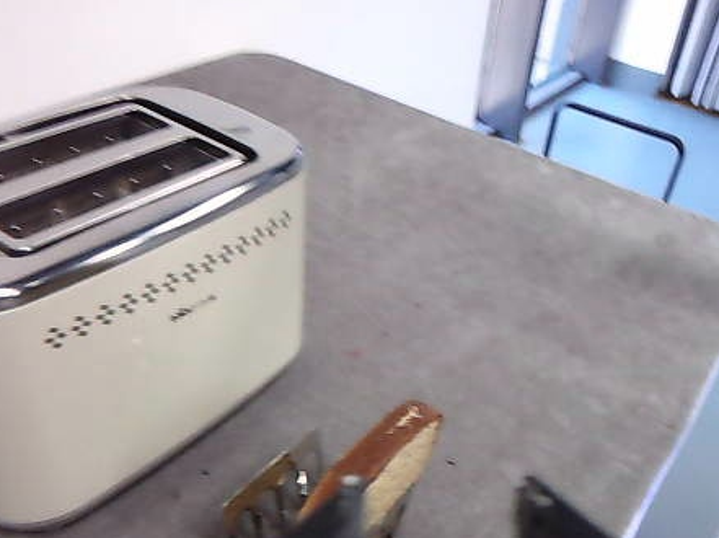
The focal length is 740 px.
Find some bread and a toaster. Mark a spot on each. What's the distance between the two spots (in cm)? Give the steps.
Bread: at (387, 468), depth ≈ 33.5 cm
Toaster: at (108, 287), depth ≈ 36.6 cm
Gap across the image ≈ 16.3 cm
Depth gap = 36.6 - 33.5 = 3.1 cm
Straight-line distance = √(gap across the image² + depth gap²) = √(16.3² + 3.1²) = 16.6 cm
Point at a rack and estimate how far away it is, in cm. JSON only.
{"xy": [271, 507], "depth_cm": 46.6}
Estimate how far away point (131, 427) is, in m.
0.429
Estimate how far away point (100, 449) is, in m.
0.417
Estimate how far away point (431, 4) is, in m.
1.453
